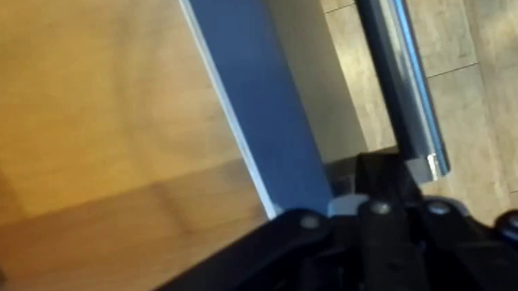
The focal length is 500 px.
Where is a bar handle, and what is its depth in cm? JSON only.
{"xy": [386, 34], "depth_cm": 15.5}
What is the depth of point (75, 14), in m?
0.25
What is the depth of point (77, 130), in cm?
27.5
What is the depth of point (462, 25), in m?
0.94
